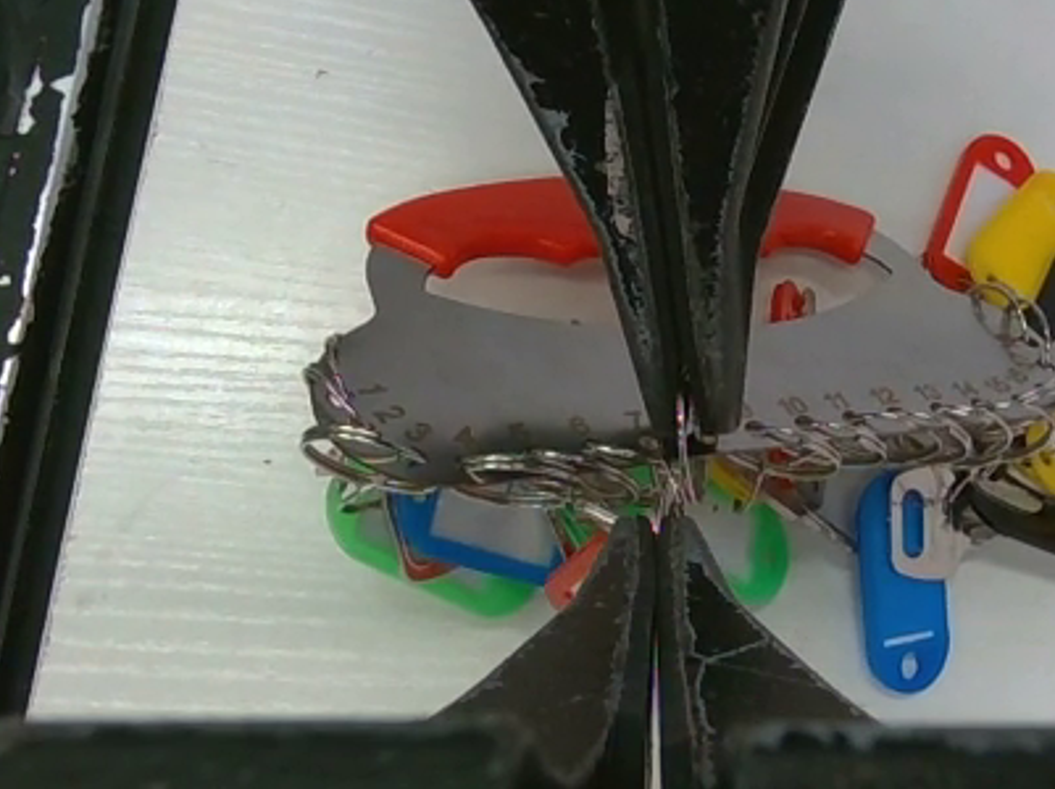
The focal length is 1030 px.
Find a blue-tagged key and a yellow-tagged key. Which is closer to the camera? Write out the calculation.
Blue-tagged key: at (908, 540), depth: about 21.7 cm
Yellow-tagged key: at (1048, 216), depth: about 25.0 cm
Depths: 21.7 < 25.0
Closer: blue-tagged key
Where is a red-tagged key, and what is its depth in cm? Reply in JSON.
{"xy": [995, 153], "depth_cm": 25.8}
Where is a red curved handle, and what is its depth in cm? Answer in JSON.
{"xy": [451, 230], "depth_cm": 21.2}
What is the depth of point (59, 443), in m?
0.20
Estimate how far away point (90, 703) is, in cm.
18.9
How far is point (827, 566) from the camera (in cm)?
22.4
